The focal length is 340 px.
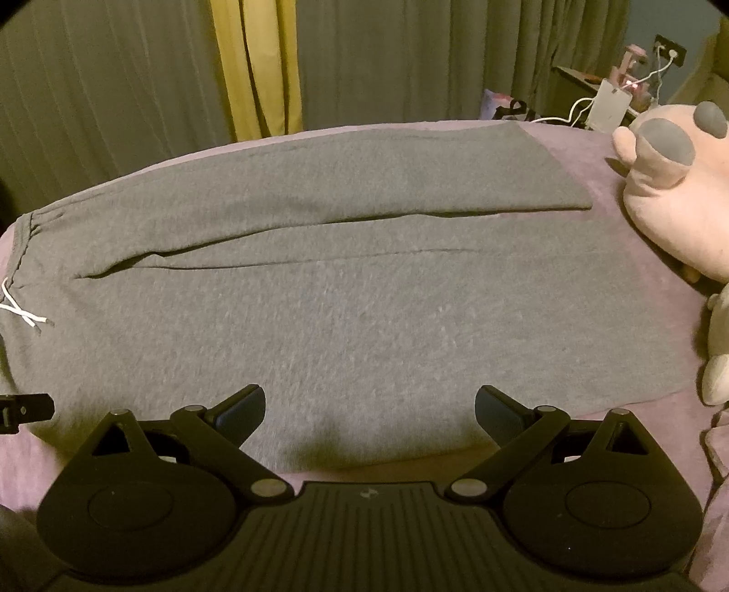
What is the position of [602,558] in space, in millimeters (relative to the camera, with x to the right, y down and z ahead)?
(36, 38, 33)

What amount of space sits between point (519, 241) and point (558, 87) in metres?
1.168

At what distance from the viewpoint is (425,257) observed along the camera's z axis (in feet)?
0.893

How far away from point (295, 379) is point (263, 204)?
0.187m

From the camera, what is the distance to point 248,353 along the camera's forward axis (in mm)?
210

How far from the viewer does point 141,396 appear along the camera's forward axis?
0.601 feet

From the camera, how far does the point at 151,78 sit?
2.458 feet

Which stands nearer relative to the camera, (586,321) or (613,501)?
(613,501)

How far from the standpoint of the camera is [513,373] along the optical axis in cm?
21.7

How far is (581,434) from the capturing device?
0.076m

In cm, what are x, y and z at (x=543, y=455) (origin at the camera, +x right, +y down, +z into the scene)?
(4.1, 3.3, 6.8)

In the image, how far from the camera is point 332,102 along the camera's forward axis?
98.0cm

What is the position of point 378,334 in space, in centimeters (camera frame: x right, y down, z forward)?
(0.6, 1.4, 22.7)

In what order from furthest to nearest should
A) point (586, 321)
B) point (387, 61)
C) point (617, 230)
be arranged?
point (387, 61) → point (617, 230) → point (586, 321)

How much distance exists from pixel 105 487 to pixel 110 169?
1.434 metres

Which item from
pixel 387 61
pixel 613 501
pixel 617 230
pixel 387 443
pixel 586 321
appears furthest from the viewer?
pixel 387 61

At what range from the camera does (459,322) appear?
0.782 feet

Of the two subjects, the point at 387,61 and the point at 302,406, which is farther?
the point at 387,61

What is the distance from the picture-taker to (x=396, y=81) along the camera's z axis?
3.119ft

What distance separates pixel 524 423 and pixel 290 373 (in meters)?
0.148

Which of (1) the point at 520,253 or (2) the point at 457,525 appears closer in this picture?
(2) the point at 457,525

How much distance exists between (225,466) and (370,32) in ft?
3.878

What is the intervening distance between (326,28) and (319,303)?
103.3 centimetres
